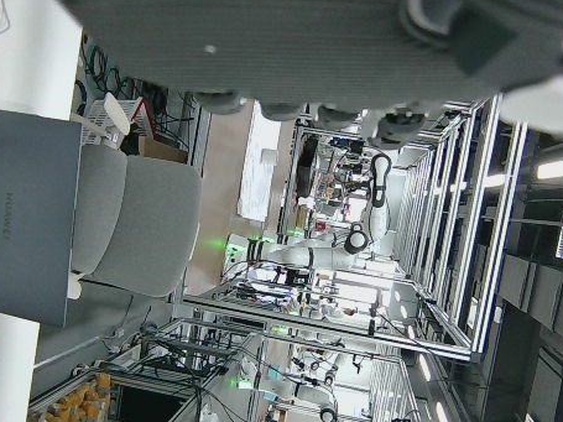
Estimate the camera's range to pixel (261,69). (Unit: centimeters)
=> approx. 11.1 centimeters
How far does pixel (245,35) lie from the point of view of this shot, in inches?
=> approx. 4.0 inches
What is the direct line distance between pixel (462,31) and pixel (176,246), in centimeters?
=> approx. 123.4 centimeters
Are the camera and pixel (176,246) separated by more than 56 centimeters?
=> yes
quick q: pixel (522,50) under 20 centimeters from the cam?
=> yes
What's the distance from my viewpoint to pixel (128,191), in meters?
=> approx. 1.306 meters
